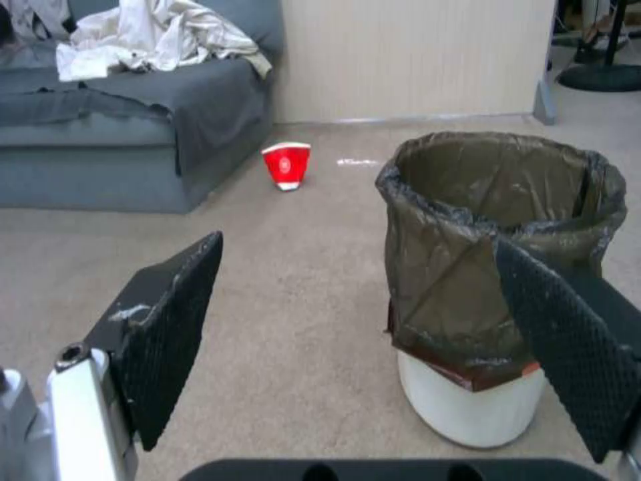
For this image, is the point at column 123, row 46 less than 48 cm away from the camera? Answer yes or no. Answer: no
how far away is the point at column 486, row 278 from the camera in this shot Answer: 29.9 cm
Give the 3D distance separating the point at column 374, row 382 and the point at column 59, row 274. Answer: 74.4 cm
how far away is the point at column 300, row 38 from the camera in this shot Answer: 140.2 cm
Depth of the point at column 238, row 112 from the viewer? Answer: 110.6 cm
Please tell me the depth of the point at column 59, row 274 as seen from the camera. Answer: 74.8 cm
